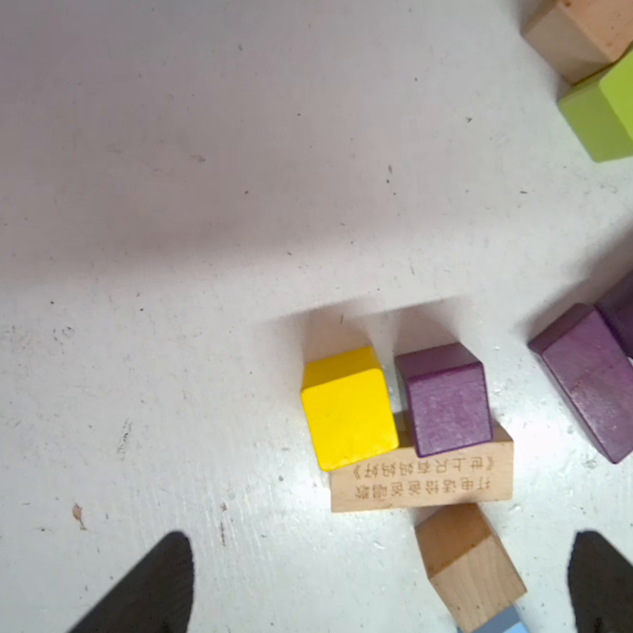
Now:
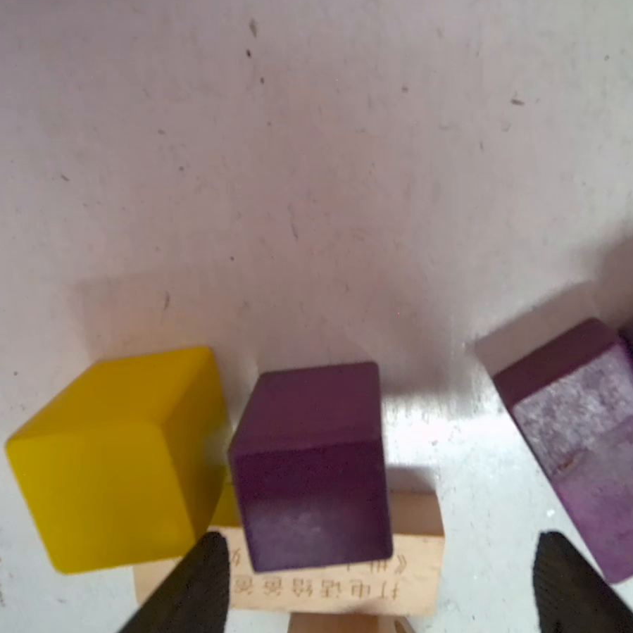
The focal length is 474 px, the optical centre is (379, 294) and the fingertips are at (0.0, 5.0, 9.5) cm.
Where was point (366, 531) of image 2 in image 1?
[480, 422]
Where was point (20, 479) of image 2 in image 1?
[306, 413]
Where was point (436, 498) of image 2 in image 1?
[503, 426]
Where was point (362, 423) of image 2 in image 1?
[472, 360]
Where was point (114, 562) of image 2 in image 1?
[354, 460]
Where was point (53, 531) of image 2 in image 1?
[323, 443]
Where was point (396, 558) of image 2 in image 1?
[487, 458]
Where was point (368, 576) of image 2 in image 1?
[472, 473]
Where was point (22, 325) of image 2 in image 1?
[258, 342]
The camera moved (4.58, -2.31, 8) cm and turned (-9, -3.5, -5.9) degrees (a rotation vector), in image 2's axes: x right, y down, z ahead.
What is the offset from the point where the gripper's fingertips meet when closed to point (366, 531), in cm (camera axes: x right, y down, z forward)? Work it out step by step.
Same point in image 1: (480, 422)
Lens distortion: small
Corrected for the turn = (480, 422) rotated by (9, 3.5, 5.9) degrees = (497, 357)
Parallax in y = 357 - 531 = -174 px
Pixels from centre = 357 - 294 = 63 px
Depth = (focal length * move down - pixels from centre * move ahead) / parallax = (474 * (-2.31) - 63 * 8) / (-174) = (-1094.94 - 504) / (-174) = -1598.94 / (-174) = 9.2 cm
Right of the camera: about -0.3 cm
Down from the camera: about 4.3 cm
From the fingertips = (right, down, depth) - fingertips = (-0.3, 4.3, 9.2) - (0.0, 5.0, 9.5) = (-0.3, -0.7, -0.3) cm
If I closed now, would that point be between the fingertips? yes
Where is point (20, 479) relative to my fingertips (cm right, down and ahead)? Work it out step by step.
Same point in image 1: (306, 413)
Lens distortion: small
Corrected for the turn = (306, 413) rotated by (9, 3.5, 5.9) degrees = (329, 329)
Parallax in x = 329 - 20 = 309 px
Pixels from centre = 329 - 379 = -50 px
Depth = (focal length * move right - pixels from centre * move ahead) / parallax = (474 * 4.58 - (-50) * 8) / 309 = (2170.92 - (-400)) / 309 = 2570.92 / 309 = 8.3 cm
Right of the camera = (x - centre x) * depth / focal length = (20 - 379) * 8.3 / 474 = -6.3 cm
Down from the camera = (y - centre y) * depth / focal length = (479 - 294) * 8.3 / 474 = 3.2 cm
From the fingertips = (right, down, depth) - fingertips = (-6.3, 3.2, 8.3) - (0.0, 5.0, 9.5) = (-6.3, -1.8, -1.2) cm
If I closed now, would that point be between the fingertips? no
